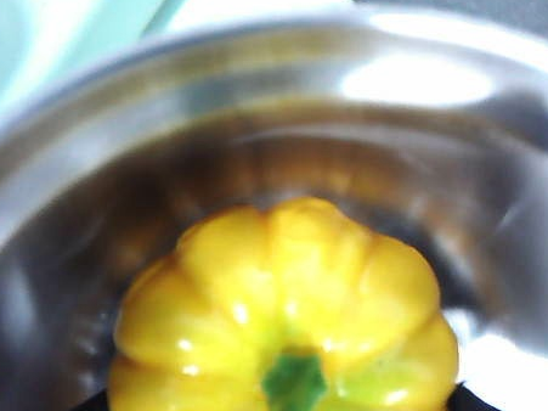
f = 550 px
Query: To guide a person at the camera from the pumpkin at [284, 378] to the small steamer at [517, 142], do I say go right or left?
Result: Right
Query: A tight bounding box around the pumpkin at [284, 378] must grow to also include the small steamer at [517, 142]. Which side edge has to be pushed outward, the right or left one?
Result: Right
